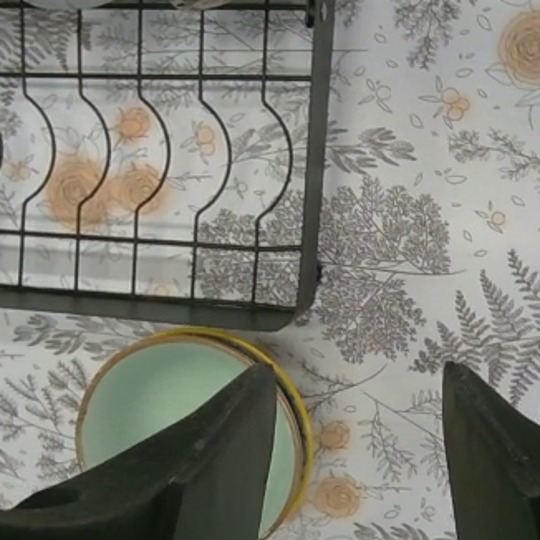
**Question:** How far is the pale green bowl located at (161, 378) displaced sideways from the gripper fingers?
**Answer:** About 10.6 centimetres left.

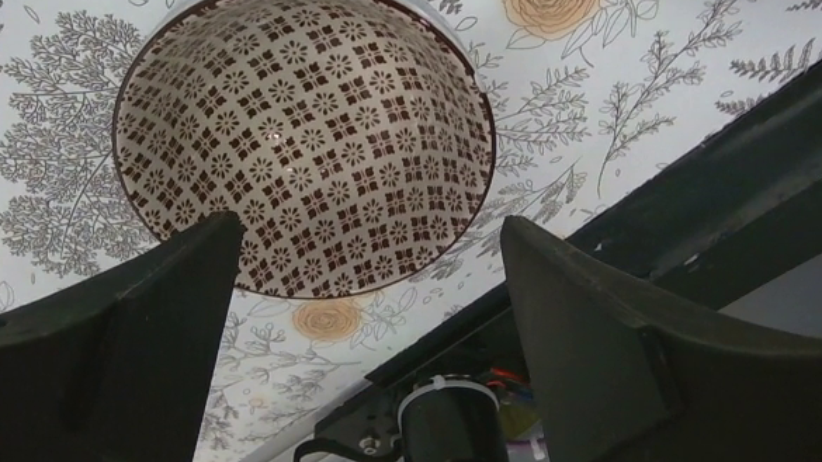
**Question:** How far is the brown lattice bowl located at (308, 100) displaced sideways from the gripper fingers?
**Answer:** About 2.4 centimetres left.

